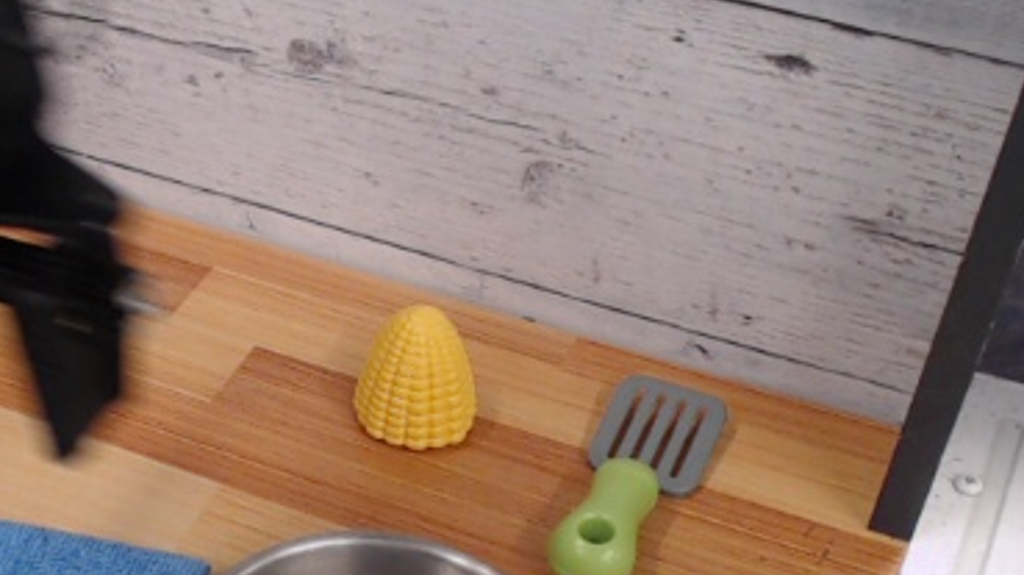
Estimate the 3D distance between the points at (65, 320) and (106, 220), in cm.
2.5
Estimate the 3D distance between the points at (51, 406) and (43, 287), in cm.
3.4
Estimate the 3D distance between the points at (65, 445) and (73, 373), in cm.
2.6
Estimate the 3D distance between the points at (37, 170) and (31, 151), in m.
0.008
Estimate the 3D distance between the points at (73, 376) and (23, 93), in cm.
6.2
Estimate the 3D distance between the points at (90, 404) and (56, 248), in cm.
4.6
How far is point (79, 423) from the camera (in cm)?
37.6
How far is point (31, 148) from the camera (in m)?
0.36
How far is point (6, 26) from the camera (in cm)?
35.1
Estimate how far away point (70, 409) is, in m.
0.37
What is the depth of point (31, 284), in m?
0.35
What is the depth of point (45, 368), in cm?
36.3
